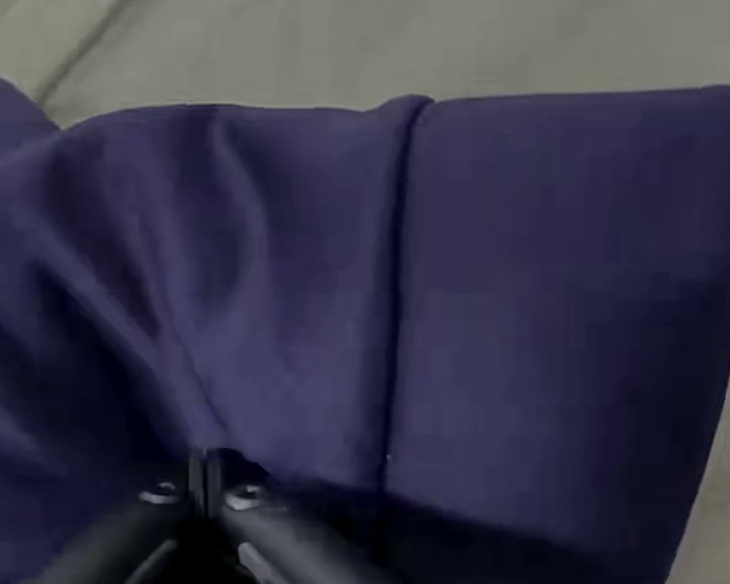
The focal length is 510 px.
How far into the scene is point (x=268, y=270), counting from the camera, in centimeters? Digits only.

10.2

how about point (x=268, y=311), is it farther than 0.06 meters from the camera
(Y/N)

Y

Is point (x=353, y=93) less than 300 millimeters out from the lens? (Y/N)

Y

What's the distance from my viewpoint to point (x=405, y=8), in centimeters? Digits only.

14.1

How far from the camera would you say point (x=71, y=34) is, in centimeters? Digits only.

18.7

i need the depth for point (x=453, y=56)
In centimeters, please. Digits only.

13.2

